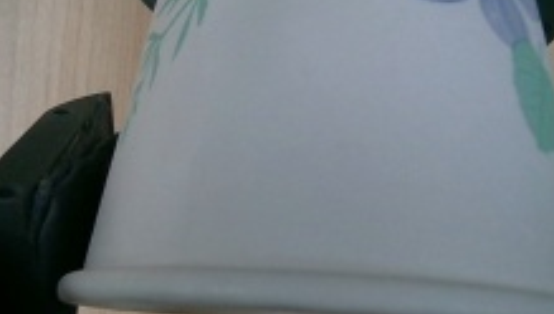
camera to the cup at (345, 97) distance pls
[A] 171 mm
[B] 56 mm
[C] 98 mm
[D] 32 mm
[B]
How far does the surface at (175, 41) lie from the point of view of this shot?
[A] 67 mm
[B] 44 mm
[A]
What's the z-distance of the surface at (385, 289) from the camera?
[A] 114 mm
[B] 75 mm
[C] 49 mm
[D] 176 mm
[C]
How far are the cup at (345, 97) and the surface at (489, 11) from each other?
22 mm
